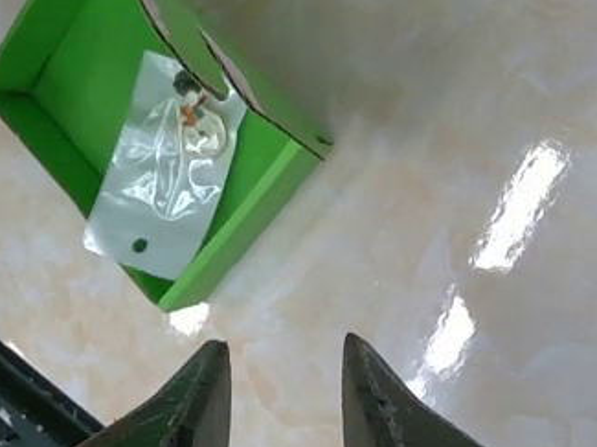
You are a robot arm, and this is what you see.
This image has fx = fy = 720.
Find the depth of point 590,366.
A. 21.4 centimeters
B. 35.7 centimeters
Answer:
A
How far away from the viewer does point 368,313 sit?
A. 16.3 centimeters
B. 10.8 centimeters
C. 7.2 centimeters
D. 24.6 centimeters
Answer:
D
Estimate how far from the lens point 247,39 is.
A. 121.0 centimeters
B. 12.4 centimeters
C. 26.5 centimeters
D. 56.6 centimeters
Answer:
C
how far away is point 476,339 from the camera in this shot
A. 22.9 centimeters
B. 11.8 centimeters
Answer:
A
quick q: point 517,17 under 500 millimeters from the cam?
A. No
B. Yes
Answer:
B
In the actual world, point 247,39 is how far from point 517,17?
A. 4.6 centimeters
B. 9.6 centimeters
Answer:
B
